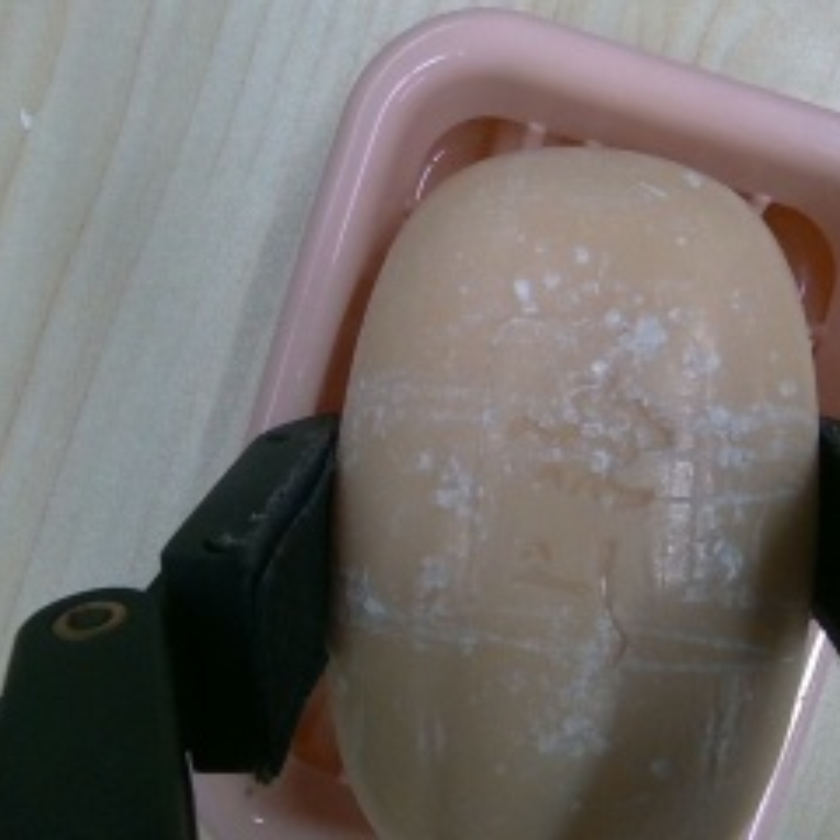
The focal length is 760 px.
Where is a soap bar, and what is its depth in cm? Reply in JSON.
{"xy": [575, 474], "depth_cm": 7.4}
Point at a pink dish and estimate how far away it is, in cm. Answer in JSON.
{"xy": [491, 82], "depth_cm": 10.8}
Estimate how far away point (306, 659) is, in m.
0.078
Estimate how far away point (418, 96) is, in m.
0.107
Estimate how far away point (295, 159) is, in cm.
13.0
